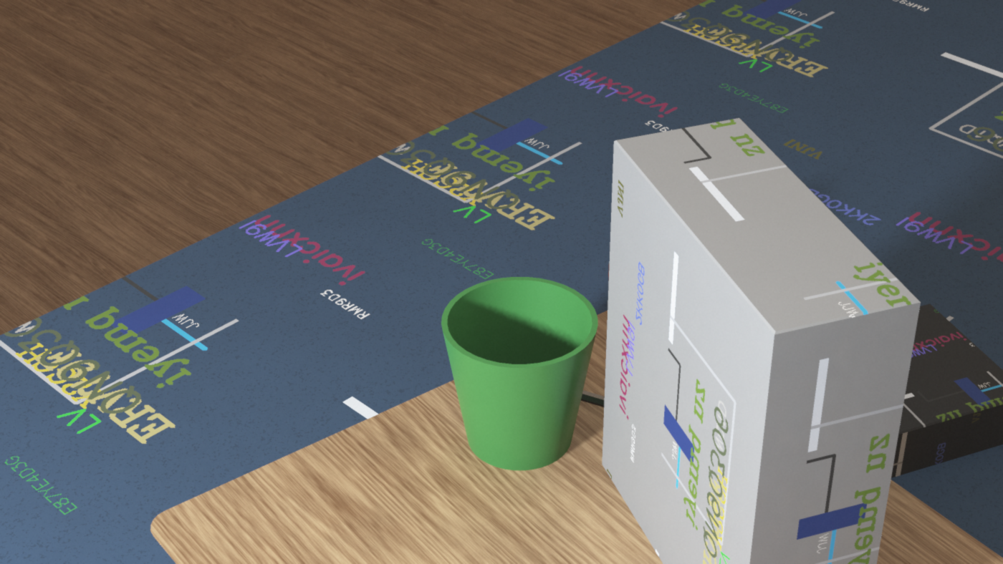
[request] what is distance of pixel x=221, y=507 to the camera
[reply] approximately 83.1 centimetres
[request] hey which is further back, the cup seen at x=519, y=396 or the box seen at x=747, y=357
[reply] the cup
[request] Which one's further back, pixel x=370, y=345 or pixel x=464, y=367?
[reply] pixel x=370, y=345
